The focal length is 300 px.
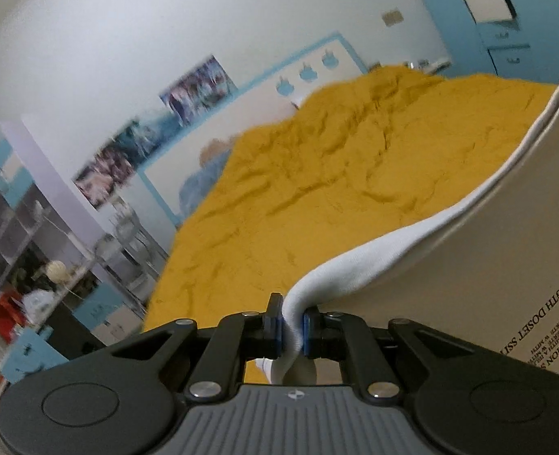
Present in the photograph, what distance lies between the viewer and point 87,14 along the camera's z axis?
130.0cm

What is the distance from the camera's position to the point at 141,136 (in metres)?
1.673

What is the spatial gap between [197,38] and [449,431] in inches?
76.53

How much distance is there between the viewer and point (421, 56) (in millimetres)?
1682

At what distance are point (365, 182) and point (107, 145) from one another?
1.655 m

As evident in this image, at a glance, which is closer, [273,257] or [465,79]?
[273,257]

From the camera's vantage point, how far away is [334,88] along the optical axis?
1385 mm

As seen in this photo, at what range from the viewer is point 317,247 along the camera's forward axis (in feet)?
2.097

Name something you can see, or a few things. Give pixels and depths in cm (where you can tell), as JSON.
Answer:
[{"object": "wrinkled mustard-yellow cover", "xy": [314, 185], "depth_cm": 94.6}, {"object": "white garment", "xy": [497, 218]}]

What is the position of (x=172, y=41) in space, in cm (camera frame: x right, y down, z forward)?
(-65.8, -111.1, 149.0)

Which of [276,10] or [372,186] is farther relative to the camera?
[276,10]

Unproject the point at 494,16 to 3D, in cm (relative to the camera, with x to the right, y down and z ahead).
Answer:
(120.2, -121.2, 107.4)

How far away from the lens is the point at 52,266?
1.425 meters

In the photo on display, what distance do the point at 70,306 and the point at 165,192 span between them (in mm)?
999

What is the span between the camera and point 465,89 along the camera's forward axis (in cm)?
80.7

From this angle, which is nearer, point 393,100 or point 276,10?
point 393,100

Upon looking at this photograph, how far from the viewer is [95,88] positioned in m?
1.511

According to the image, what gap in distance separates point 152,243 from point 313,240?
1.371m
